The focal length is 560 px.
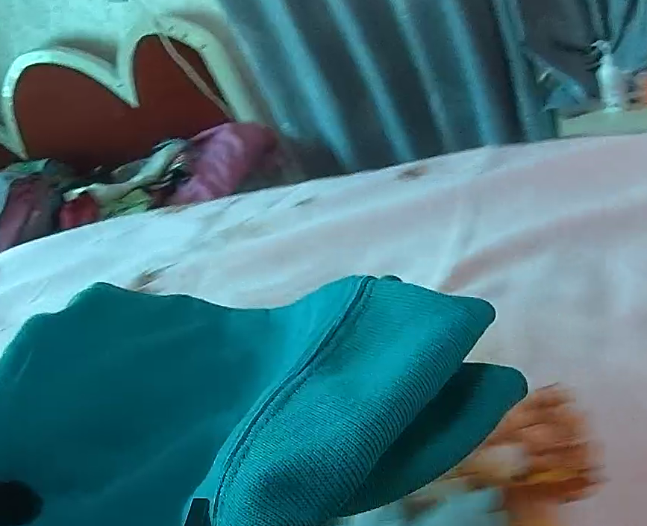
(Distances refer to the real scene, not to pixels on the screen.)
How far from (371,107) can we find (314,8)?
325mm

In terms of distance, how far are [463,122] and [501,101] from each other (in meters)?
0.140

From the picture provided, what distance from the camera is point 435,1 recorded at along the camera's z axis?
1.323 metres

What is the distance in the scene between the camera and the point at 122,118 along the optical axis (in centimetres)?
184.2

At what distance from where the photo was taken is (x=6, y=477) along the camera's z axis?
17.3cm

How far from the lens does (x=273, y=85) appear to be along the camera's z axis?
161.6 cm

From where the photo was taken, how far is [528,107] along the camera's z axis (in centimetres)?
138.0

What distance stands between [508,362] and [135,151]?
1.847 metres

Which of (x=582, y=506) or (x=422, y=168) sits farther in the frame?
(x=422, y=168)

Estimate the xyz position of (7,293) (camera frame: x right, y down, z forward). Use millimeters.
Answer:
(-418, 26, 659)

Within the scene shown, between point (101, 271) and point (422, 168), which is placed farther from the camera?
point (101, 271)

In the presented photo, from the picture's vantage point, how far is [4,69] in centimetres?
192.2

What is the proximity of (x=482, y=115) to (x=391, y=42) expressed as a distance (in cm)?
30.9

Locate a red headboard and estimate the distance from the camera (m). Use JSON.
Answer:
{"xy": [129, 94], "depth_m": 1.778}

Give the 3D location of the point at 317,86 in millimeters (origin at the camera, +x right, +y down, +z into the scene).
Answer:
(-6, -509, 1547)

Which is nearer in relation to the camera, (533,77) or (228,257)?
(228,257)

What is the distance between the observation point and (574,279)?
0.331 meters

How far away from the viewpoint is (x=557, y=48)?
1285 millimetres
